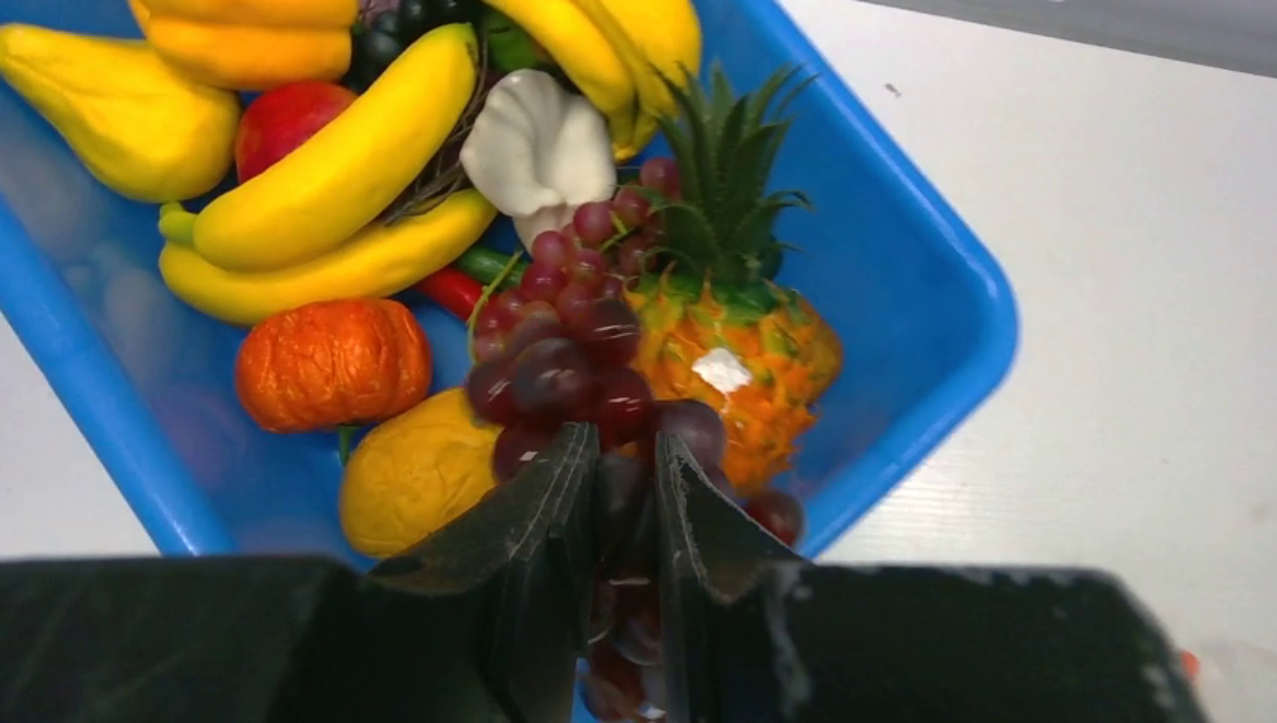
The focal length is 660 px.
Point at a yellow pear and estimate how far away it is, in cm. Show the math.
Position in the image: (148, 124)
Edge pixels: (79, 158), (145, 44)
Apparent size = sqrt((145 - 79)^2 + (158 - 44)^2) = 132 px
Real size: about 5.8 cm
Depth = focal length * real size / apparent size = 660 * 5.8 / 132 = 29.0 cm
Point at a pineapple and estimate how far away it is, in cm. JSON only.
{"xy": [743, 350], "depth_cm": 25.6}
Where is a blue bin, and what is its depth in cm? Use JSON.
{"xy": [228, 488], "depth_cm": 22.1}
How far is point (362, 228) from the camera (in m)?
0.284
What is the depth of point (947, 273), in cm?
27.9
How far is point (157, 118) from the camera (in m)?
0.284
